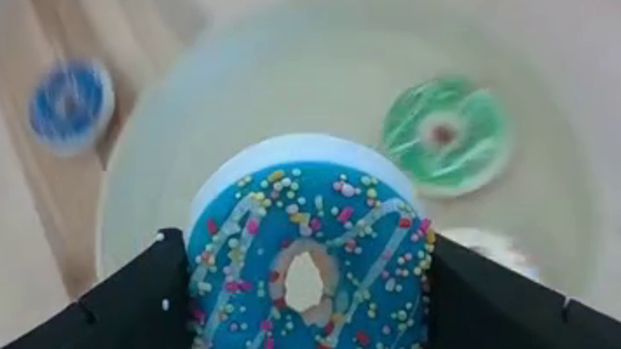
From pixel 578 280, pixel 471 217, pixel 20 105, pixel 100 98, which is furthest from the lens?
pixel 20 105

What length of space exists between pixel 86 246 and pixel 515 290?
0.238 metres

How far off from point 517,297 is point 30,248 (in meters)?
0.266

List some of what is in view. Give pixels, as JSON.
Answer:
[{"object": "blue sprinkled donut", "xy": [309, 278]}]

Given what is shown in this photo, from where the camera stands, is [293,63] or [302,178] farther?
[293,63]

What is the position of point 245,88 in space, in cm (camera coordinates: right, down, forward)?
(-3.2, -4.2, 27.0)

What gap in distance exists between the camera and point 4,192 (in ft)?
0.970

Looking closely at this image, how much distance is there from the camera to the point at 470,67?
23.8 cm

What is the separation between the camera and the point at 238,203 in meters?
0.089

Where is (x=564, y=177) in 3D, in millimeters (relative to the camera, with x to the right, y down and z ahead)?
(90, 1, 215)

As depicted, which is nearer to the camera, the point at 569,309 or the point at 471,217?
the point at 569,309

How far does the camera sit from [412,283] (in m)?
0.094

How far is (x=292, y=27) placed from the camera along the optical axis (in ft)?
0.864

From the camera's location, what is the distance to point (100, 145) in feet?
0.950

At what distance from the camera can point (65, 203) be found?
0.284 meters

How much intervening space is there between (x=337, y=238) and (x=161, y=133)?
0.622 feet

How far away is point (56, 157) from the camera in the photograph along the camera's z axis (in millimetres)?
294

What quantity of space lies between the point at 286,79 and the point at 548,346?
0.698ft
